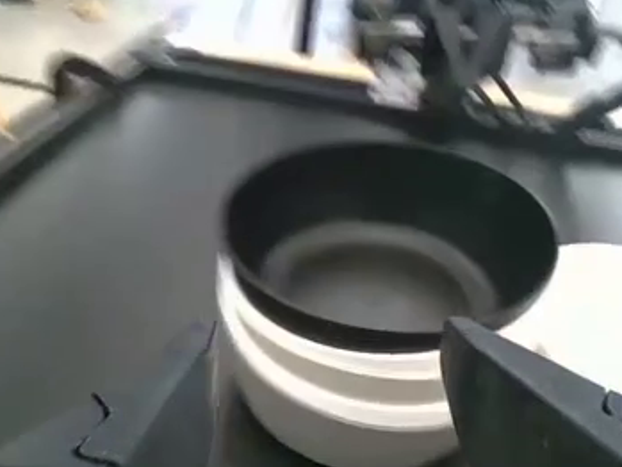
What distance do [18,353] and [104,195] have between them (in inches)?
7.25

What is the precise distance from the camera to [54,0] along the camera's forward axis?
155.46 inches

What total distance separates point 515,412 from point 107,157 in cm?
51.5

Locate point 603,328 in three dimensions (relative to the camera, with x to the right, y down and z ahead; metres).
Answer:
(0.189, 0.062, 0.382)

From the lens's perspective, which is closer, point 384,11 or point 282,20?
point 384,11

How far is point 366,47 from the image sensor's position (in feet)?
1.703

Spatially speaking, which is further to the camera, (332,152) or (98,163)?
(98,163)

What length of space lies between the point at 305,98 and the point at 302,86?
0.067ft

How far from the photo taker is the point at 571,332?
1.226 feet

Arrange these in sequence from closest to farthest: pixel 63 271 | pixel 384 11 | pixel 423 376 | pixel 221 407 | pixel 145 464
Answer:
pixel 145 464
pixel 423 376
pixel 221 407
pixel 63 271
pixel 384 11

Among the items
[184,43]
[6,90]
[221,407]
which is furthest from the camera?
[6,90]

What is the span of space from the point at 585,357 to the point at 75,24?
152.38 inches

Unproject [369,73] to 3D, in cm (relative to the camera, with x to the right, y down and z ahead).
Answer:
(7.7, -21.5, 78.8)

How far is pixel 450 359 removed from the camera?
0.340 feet

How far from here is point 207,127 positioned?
0.615m

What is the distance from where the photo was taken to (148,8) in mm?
4039

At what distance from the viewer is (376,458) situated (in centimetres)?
26.3

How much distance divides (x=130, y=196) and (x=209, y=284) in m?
0.132

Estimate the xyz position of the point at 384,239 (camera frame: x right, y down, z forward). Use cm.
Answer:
(4.5, 0.4, 36.5)

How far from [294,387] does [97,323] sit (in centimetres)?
17.0

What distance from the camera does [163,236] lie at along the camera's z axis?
445 millimetres

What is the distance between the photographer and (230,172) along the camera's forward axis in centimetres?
54.0

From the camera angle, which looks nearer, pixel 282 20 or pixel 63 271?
pixel 63 271
